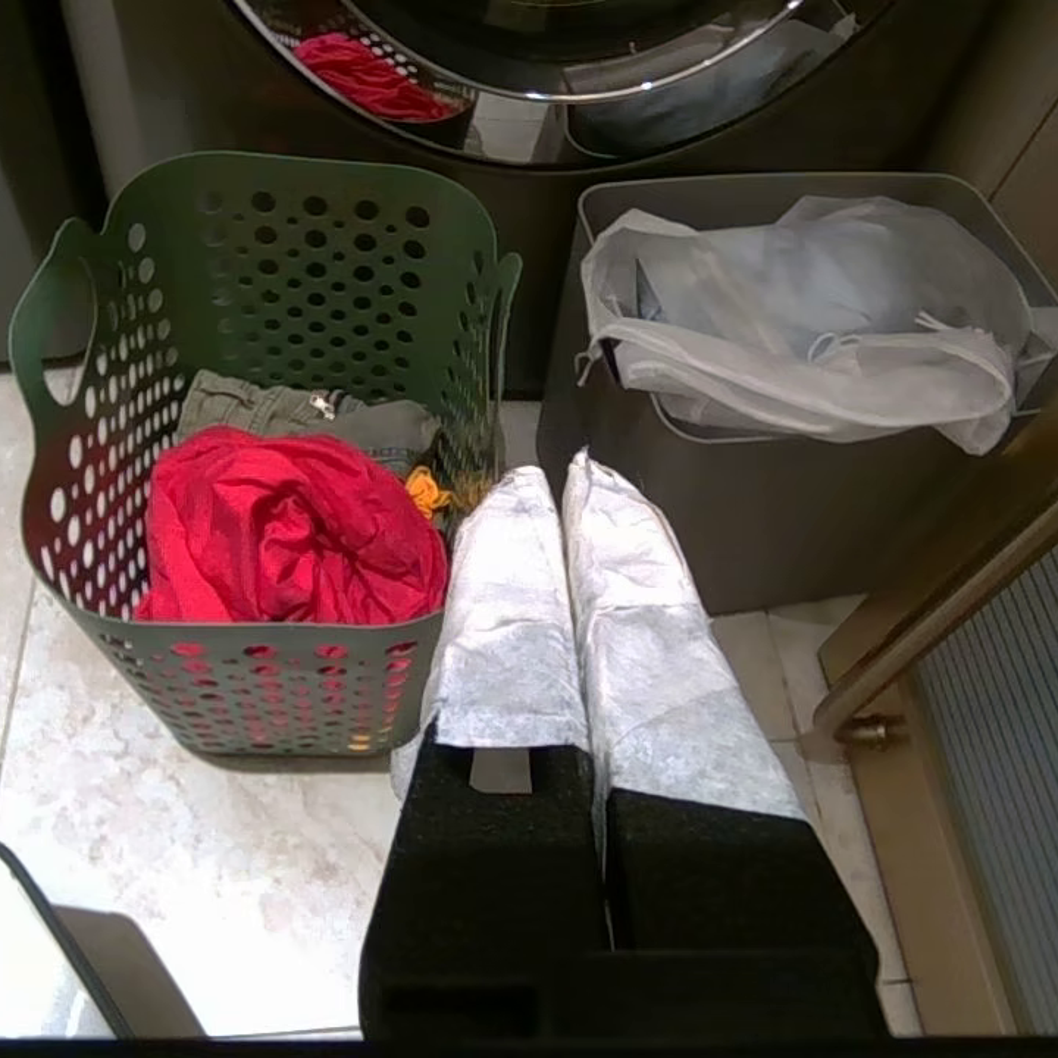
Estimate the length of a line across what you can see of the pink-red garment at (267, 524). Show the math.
Real span: about 21.4 cm
Opposite edges: (147, 524), (430, 526)
Span in the image = sqrt((430 - 147)^2 + (526 - 524)^2) = 283 px
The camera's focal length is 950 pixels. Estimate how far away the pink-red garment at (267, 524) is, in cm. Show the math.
Depth = focal length * real span / span in the image = 950 * 21.4 / 283 = 71.8 cm
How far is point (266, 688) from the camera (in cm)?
57.8
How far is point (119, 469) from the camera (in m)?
0.67
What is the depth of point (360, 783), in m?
0.76
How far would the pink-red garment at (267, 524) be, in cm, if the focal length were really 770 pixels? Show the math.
Depth = focal length * real span / span in the image = 770 * 21.4 / 283 = 58.2 cm
